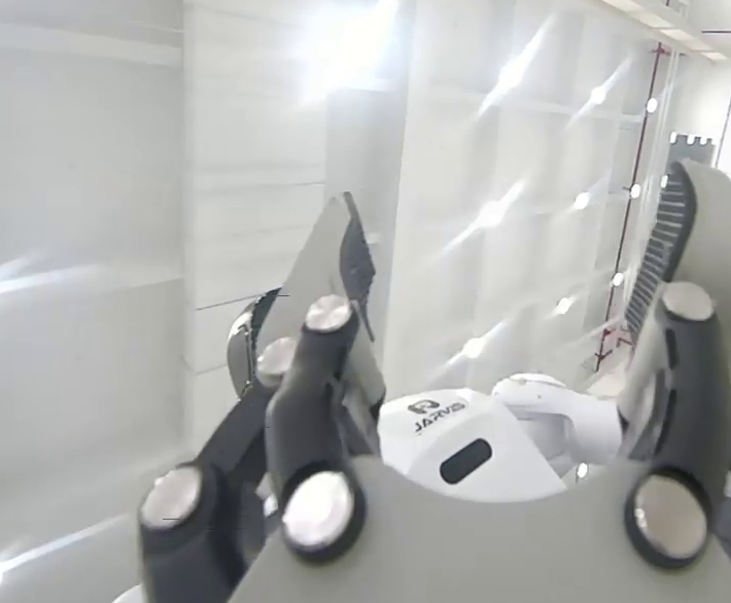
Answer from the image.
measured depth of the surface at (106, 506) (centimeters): 588
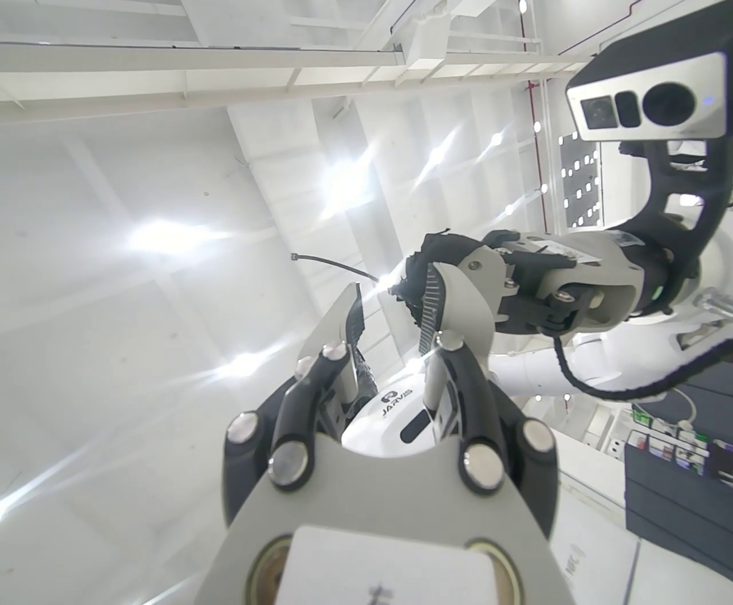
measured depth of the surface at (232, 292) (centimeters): 464
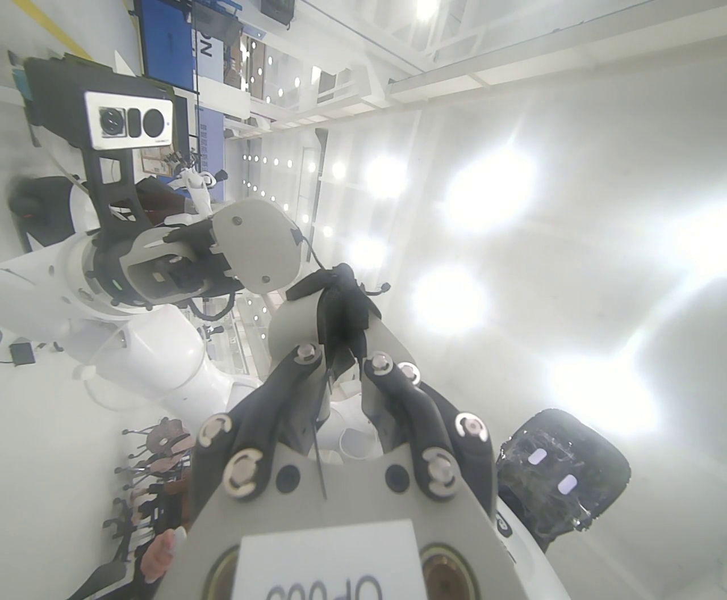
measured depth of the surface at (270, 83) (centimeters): 601
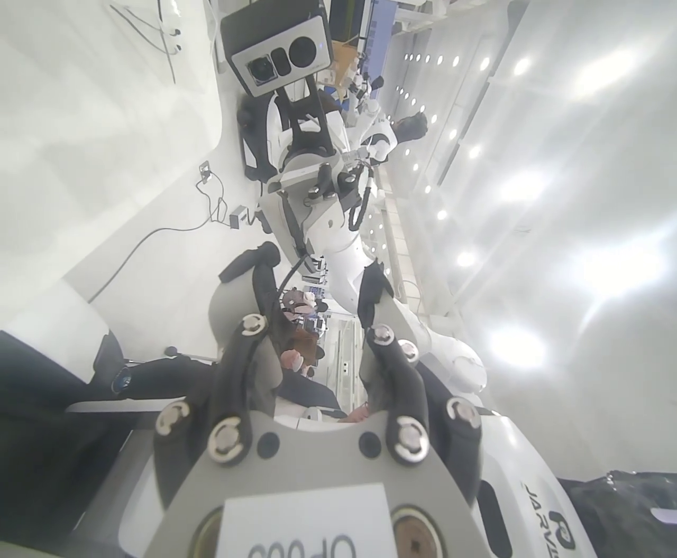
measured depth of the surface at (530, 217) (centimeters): 410
